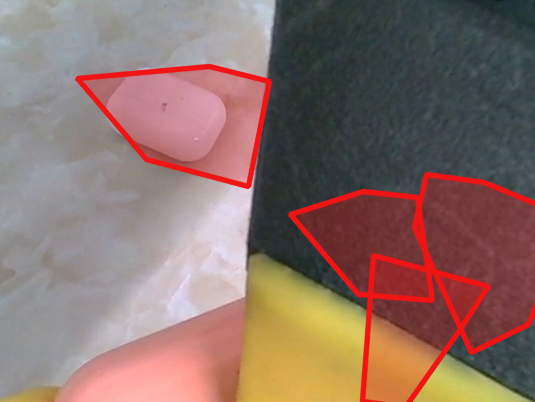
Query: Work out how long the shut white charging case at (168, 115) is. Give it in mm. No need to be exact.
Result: 60
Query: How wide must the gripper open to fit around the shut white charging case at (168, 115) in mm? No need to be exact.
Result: 42
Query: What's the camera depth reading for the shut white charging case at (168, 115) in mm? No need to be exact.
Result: 253
